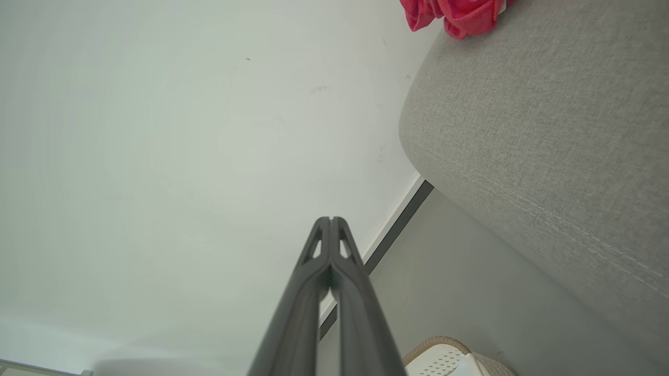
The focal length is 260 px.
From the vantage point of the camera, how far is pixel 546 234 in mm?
180

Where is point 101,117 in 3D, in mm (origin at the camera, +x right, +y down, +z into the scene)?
(-515, -203, 548)

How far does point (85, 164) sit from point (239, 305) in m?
0.572

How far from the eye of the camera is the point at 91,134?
0.560 metres

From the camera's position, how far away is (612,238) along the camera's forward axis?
0.136 meters

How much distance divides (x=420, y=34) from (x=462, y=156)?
0.471m

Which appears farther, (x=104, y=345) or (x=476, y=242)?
(x=104, y=345)

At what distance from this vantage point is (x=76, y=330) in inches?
31.05

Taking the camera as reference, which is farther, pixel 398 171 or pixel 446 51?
pixel 398 171

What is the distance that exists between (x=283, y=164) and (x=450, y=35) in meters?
0.463

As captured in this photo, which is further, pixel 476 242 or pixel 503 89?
pixel 476 242

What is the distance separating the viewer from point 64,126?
0.543 m

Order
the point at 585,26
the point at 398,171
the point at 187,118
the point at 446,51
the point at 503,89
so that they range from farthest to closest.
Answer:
the point at 398,171
the point at 187,118
the point at 446,51
the point at 503,89
the point at 585,26

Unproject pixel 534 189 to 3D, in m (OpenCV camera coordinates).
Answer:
(0.148, -0.014, 0.182)

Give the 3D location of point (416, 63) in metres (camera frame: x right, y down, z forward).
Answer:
(0.200, -0.345, 0.597)

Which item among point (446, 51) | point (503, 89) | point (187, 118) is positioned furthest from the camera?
point (187, 118)

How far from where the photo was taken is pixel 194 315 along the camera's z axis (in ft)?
2.744

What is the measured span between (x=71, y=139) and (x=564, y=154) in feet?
2.810

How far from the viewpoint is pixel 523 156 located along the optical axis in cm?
18.8

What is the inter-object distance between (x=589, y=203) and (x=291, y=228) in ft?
2.183

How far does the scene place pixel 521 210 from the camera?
19.7 centimetres

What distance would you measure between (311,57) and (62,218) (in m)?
0.751

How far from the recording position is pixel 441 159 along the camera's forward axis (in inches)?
11.72
